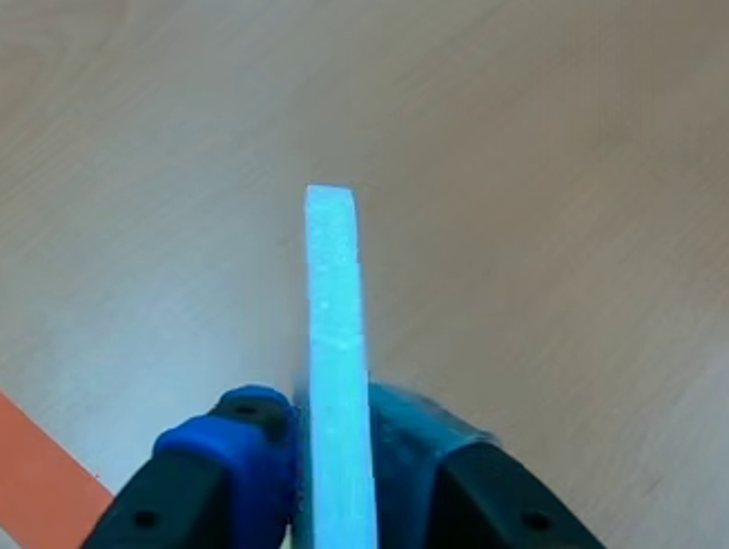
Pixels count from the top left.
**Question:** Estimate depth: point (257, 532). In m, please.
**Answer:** ~0.098 m

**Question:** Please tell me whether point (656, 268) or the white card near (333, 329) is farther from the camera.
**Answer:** point (656, 268)

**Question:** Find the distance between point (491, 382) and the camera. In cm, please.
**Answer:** ~19.5 cm

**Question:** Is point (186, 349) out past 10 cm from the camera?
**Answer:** yes

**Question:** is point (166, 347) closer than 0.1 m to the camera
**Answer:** no

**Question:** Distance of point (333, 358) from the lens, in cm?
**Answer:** ~8.5 cm

